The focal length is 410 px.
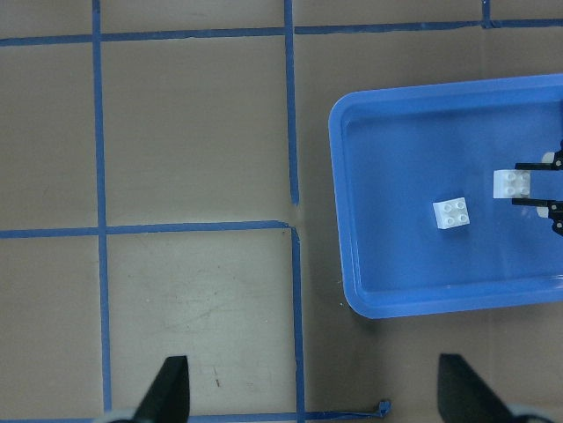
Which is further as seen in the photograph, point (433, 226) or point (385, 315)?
point (433, 226)

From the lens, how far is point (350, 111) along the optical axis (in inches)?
19.16

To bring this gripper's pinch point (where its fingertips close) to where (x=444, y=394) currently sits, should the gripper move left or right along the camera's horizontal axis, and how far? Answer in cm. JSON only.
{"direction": "right", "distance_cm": 4.3}

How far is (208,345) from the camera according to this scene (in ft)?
1.674

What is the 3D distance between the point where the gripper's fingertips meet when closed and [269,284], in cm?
35.3

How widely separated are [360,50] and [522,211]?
28.4 centimetres

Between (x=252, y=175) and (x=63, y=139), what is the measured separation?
243 mm

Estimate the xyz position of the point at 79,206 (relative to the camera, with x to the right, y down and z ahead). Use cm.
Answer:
(-25.7, -0.8, 51.3)

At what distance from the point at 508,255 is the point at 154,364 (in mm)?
462

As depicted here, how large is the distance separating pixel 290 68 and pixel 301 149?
0.336 feet

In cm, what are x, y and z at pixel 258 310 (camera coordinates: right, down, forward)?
(-3.2, 12.2, 51.0)

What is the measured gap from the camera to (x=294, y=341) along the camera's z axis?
509 mm

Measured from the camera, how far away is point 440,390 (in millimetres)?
144

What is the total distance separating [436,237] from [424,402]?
20.6cm

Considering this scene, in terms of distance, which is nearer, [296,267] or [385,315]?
[385,315]

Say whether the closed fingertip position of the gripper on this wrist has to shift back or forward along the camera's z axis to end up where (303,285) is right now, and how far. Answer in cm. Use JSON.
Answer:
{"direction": "forward", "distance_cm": 35.0}

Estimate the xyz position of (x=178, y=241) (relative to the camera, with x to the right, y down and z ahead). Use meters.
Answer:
(-0.132, 0.035, 0.512)

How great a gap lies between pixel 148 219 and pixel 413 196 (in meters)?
0.333

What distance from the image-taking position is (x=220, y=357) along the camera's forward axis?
0.510 metres

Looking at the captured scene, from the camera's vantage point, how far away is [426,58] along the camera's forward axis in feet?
1.674

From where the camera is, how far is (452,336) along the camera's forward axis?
0.508 m

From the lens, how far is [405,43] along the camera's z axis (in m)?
0.510

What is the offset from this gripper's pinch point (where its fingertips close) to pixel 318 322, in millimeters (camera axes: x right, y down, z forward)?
(31, 79, 349)

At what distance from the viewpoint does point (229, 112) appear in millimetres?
512
